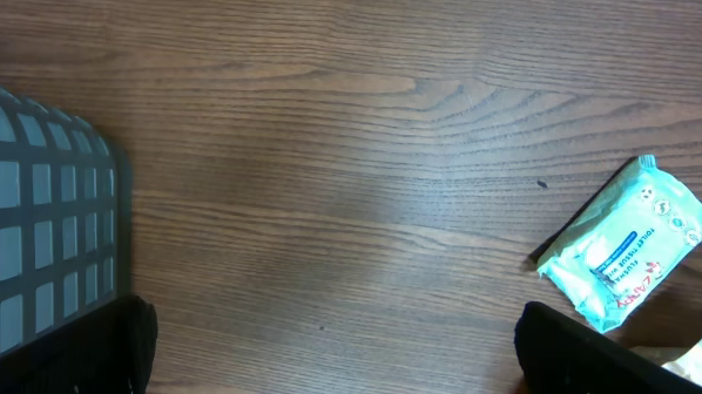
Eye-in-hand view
Query: Given that the grey grid basket at <38, 184> won't move, must the crinkly green-and-blue plastic packet go left or right to reach it?
Result: left
Query: To head to the crinkly green-and-blue plastic packet, should the grey grid basket at <38, 184> move down or up in the image?
Result: down
